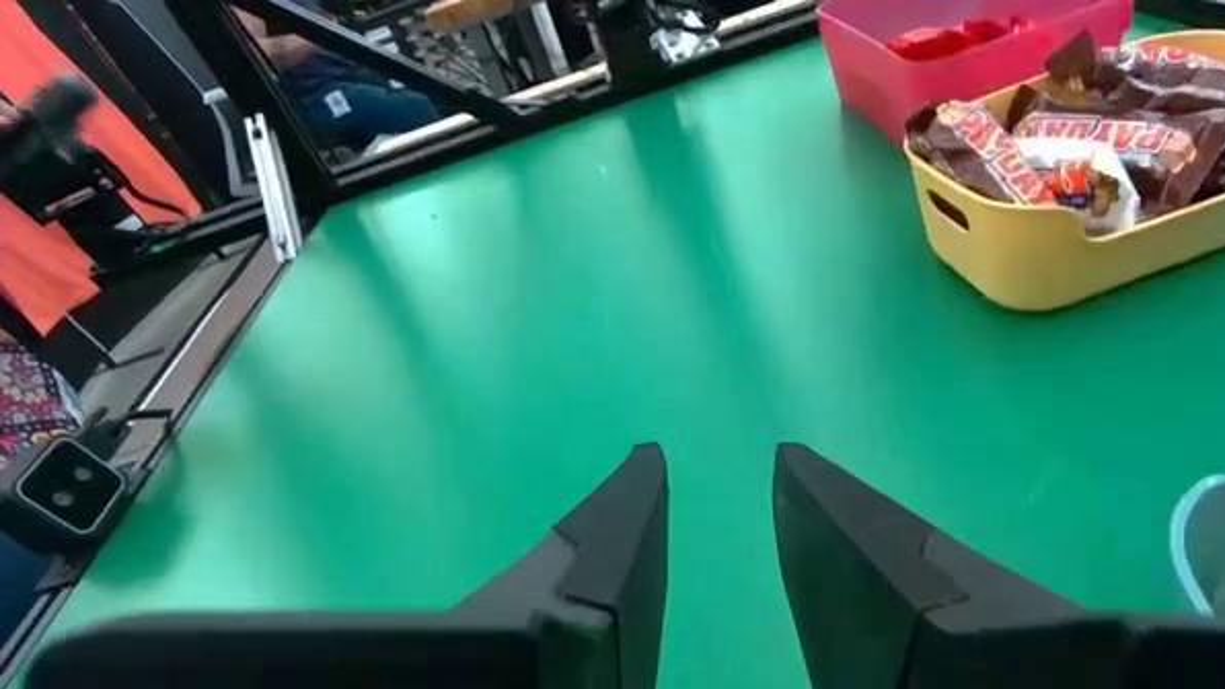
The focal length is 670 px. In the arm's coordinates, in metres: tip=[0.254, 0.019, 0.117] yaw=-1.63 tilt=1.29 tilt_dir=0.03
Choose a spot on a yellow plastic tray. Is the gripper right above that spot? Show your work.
Yellow plastic tray: at (1028, 260)
Spot straight below the gripper: below the image
Error right in the image ≈ 0.118 m
Error up in the image ≈ 0.160 m
Image right, in the arm's axes = (cos(yaw), sin(yaw)) = (cos(-1.63), sin(-1.63)) = (-0.059, -0.998)
Image up, in the arm's axes = (-sin(yaw), cos(yaw)) = (0.998, -0.059)
Move = error right · image right + error up · image up = 0.118 · (-0.059, -0.998) + 0.160 · (0.998, -0.059) = (0.153, -0.127) m
Goal = tip + move = (0.254, 0.019) + (0.153, -0.127) = (0.407, -0.108) m
Length of the move = √(0.153² + (-0.127)²) = 0.199 m
Lined up (within 0.02 m)? 0.199 ≥ 0.02, so no
